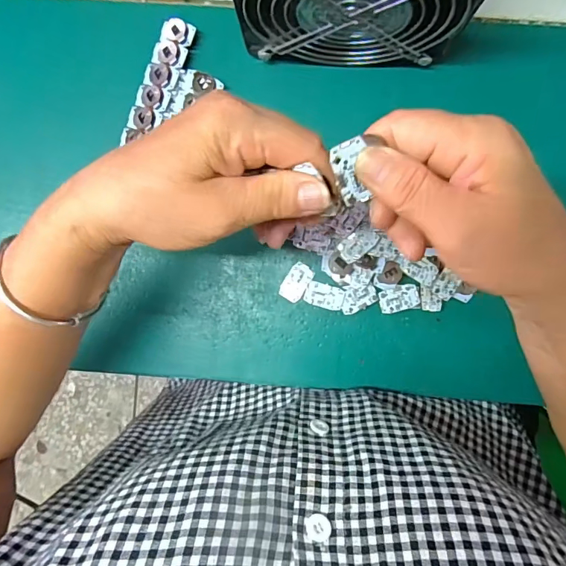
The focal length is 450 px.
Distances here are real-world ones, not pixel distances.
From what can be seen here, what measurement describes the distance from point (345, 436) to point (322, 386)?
0.081 m

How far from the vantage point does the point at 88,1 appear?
1.204ft

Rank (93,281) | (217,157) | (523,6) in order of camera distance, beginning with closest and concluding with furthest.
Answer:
(217,157), (93,281), (523,6)

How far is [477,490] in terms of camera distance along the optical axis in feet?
0.745

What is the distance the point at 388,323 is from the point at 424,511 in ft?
0.512

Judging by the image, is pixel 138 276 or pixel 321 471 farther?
pixel 138 276

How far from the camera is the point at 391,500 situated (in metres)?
0.227

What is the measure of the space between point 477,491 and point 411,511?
0.119 ft

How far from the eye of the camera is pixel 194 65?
357 millimetres

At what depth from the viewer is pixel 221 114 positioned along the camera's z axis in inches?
7.51

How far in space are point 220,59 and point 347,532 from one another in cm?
34.4

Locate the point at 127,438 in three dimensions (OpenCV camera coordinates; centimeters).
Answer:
(-12.3, 12.3, 36.1)

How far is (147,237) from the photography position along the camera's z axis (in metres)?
0.208

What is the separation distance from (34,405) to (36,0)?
1.055 feet

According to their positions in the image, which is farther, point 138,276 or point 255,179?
point 138,276

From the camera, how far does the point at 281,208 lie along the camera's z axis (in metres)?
0.210

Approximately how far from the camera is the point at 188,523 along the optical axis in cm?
21.4

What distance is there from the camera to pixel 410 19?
0.924 feet

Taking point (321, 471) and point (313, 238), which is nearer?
point (321, 471)

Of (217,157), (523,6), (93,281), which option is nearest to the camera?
(217,157)

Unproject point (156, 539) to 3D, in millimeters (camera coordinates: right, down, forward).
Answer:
(-58, 117, 208)

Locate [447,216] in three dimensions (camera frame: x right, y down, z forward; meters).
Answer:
(0.068, -0.028, 0.185)

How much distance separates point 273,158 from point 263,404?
0.213 m
